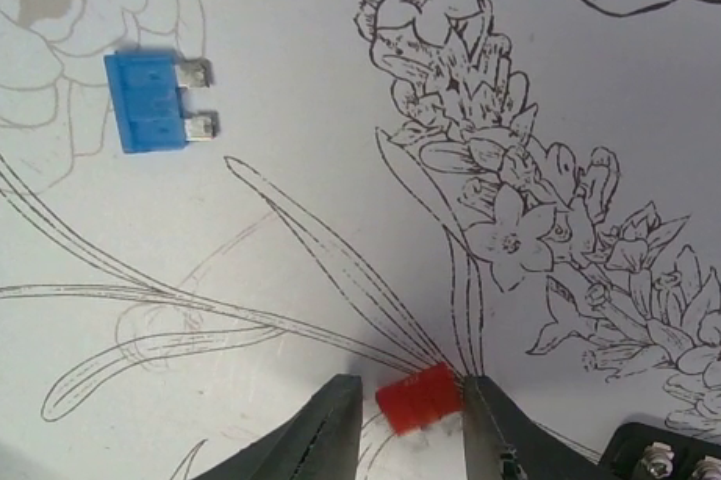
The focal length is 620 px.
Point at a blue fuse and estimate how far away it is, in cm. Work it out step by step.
Pixel: (146, 77)
Endpoints: (153, 51), (167, 149)
Size in pixels = √((167 - 153)² + (149 - 51)²) = 99 px
True size ≈ 1.9 cm
Depth = focal length × true size / size in pixels = 620 × 1.9 / 99 = 11.9 cm
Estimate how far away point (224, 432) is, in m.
0.16
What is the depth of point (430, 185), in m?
0.13
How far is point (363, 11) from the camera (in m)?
0.12
